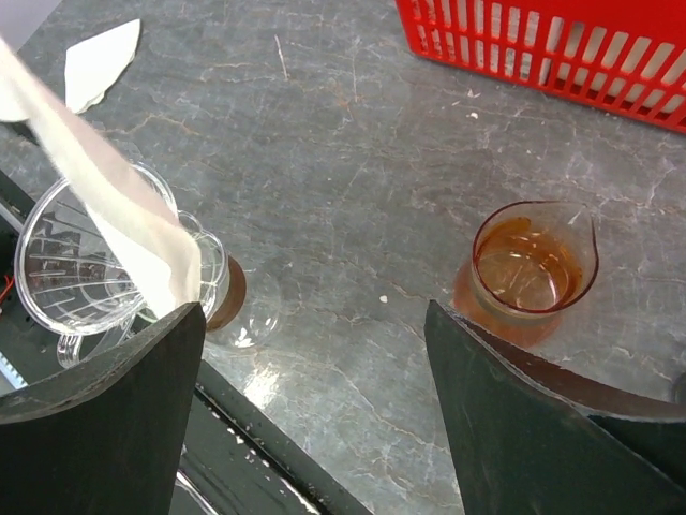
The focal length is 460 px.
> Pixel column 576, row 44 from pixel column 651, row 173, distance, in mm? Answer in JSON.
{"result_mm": 134}
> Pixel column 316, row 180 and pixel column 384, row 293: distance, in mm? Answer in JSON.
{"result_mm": 138}
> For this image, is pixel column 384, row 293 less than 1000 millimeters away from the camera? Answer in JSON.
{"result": true}
